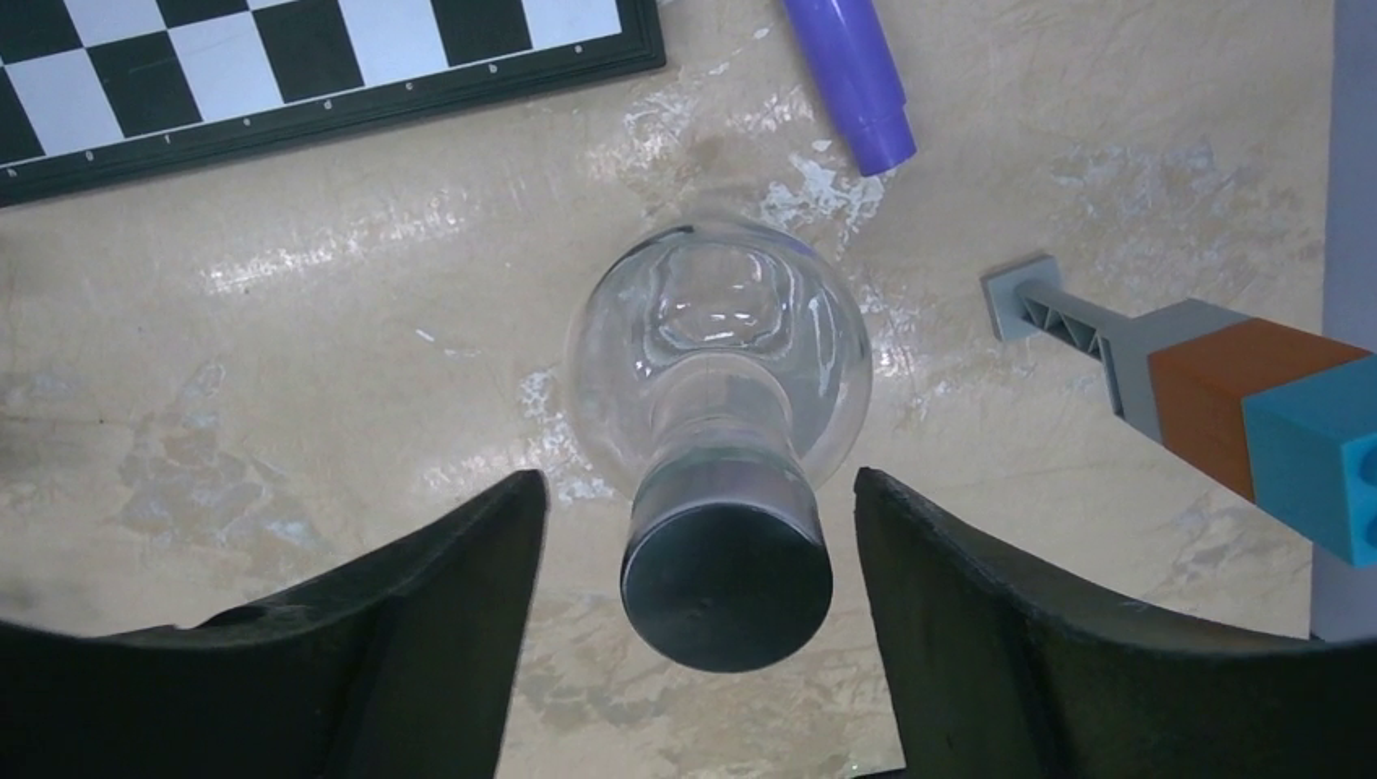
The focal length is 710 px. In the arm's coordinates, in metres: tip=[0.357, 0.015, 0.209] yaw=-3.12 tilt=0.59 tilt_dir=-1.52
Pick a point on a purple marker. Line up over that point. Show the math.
Purple marker: at (838, 31)
Going straight down, the gripper lands at: (692, 523)
Offset right in the image ~ 0.051 m
Offset up in the image ~ 0.137 m
Image right, in the arm's axes = (cos(yaw), sin(yaw)) = (cos(-3.12), sin(-3.12)) = (-1.000, -0.022)
Image up, in the arm's axes = (-sin(yaw), cos(yaw)) = (0.022, -1.000)
Move = offset right * image right + offset up * image up = 0.051 * (-1.000, -0.022) + 0.137 * (0.022, -1.000) = (-0.048, -0.138) m
New position = tip + move = (0.357, 0.015) + (-0.048, -0.138) = (0.309, -0.123) m
Length of the move = sqrt((-0.048)**2 + (-0.138)**2) = 0.146 m
Already lined up (within 0.02 m)? 0.146 >= 0.02, so no
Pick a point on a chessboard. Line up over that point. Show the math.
Chessboard: at (150, 85)
Going straight down, the gripper lands at: (692, 523)
Offset right in the image ~ -0.228 m
Offset up in the image ~ 0.121 m
Image right, in the arm's axes = (cos(yaw), sin(yaw)) = (cos(-3.12), sin(-3.12)) = (-1.000, -0.022)
Image up, in the arm's axes = (-sin(yaw), cos(yaw)) = (0.022, -1.000)
Move = offset right * image right + offset up * image up = -0.228 * (-1.000, -0.022) + 0.121 * (0.022, -1.000) = (0.231, -0.116) m
New position = tip + move = (0.357, 0.015) + (0.231, -0.116) = (0.588, -0.101) m
Length of the move = sqrt(0.231**2 + (-0.116)**2) = 0.258 m
Already lined up (within 0.02 m)? 0.258 >= 0.02, so no
